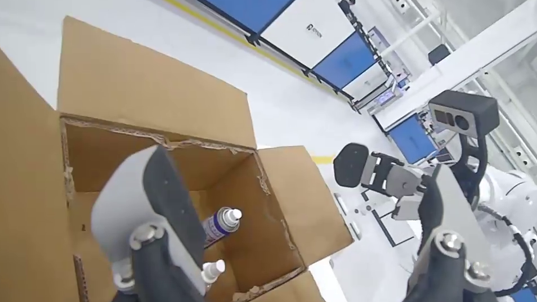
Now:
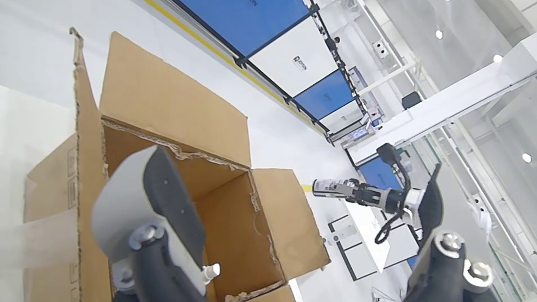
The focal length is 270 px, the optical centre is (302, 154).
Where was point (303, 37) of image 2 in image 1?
[314, 3]
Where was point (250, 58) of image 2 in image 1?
[261, 33]
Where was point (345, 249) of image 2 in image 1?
[381, 216]
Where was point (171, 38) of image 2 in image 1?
[178, 25]
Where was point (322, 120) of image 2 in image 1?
[345, 88]
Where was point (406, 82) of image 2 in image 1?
[431, 36]
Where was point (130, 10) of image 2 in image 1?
[132, 4]
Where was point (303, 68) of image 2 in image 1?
[318, 36]
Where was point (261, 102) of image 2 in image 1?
[279, 78]
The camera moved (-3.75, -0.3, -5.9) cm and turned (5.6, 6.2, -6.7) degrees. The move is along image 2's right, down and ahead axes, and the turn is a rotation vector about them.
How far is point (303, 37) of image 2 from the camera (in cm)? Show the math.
In image 1: (314, 3)
Lens distortion: small
Corrected for the turn = (314, 3) rotated by (-5.6, -6.2, 6.7) degrees = (300, 37)
Parallax in x = 300 - 303 = -3 px, too small to triangulate
Depth ≈ 323.2 cm
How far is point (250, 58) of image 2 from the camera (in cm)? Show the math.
In image 1: (261, 33)
Lens distortion: small
Corrected for the turn = (261, 33) rotated by (-5.6, -6.2, 6.7) degrees = (246, 56)
Parallax in x = 246 - 250 = -4 px, too small to triangulate
Depth ≈ 318.3 cm
